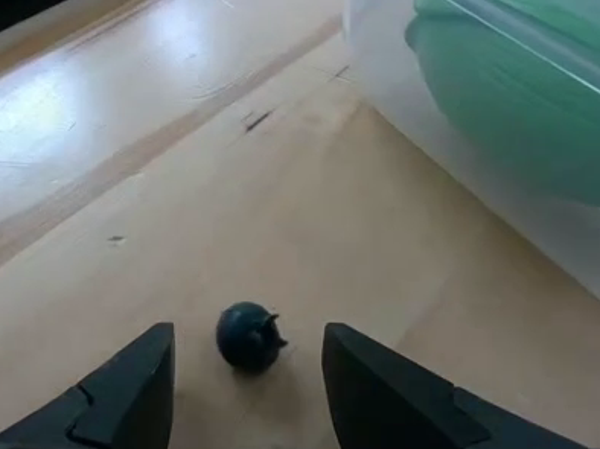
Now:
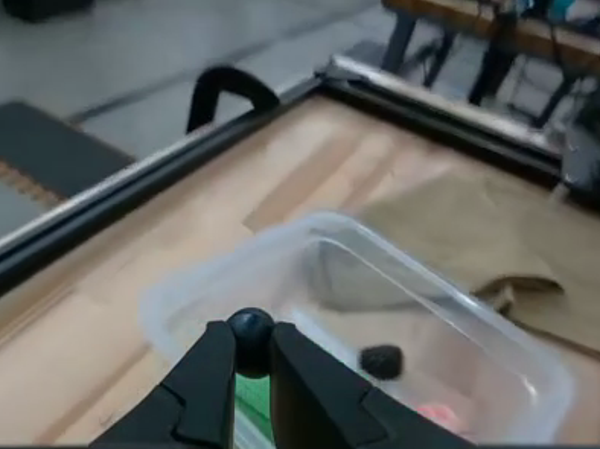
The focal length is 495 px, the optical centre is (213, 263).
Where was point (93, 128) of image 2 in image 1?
out of view
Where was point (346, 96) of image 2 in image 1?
out of view
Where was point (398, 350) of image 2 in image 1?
out of view
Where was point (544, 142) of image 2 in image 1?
out of view
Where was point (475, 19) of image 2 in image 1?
out of view
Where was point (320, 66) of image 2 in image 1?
out of view
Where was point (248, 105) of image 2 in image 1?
out of view
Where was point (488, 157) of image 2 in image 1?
out of view
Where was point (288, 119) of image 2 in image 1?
out of view
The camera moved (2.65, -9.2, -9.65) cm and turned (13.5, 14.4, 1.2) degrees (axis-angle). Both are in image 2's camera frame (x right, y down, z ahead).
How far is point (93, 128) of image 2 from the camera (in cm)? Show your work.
Match in image 1: out of view, so can't triangulate
Depth by eye: about 225.2 cm
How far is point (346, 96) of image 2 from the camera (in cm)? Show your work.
Match in image 1: out of view, so can't triangulate
Depth by eye: about 65.6 cm
